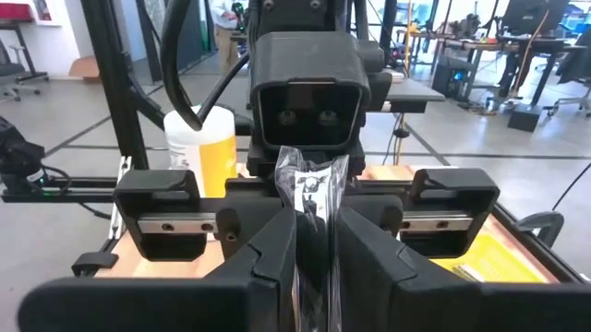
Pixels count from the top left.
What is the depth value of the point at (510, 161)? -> About 2800 millimeters.
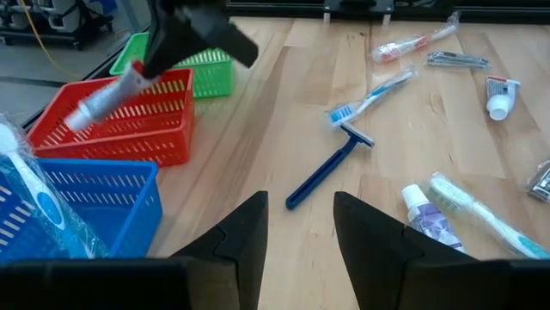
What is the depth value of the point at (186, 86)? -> About 338 millimeters.
